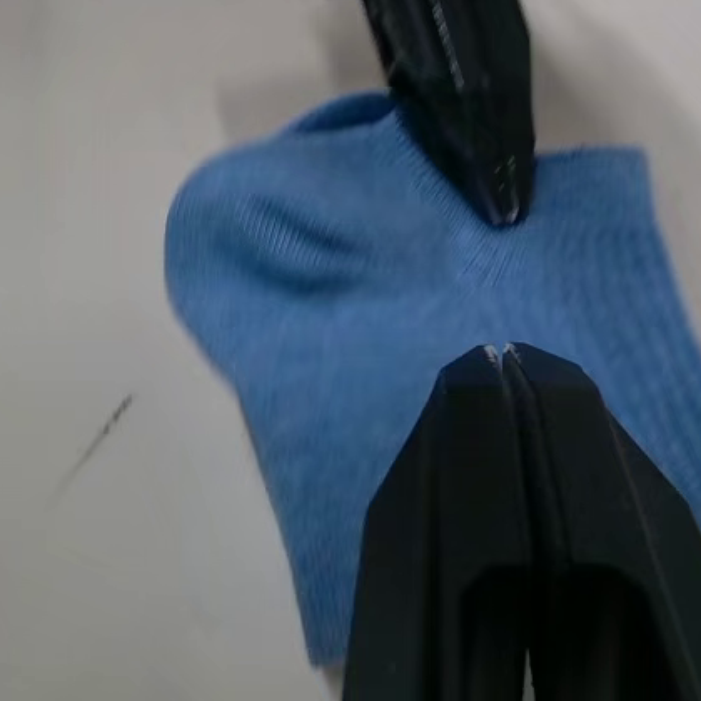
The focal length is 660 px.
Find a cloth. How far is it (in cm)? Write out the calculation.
Location: (336, 274)
Edges: (244, 413), (669, 263)
Span in pixels = sqrt((669 - 244)^2 + (413 - 263)^2) = 451 px
Real span ≈ 8.9 cm
Distance from the camera = focal length * real span / span in pixels = 660 * 8.9 / 451 = 13.0 cm
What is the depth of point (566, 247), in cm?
13.6
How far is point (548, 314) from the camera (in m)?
0.13
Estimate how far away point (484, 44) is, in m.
0.13
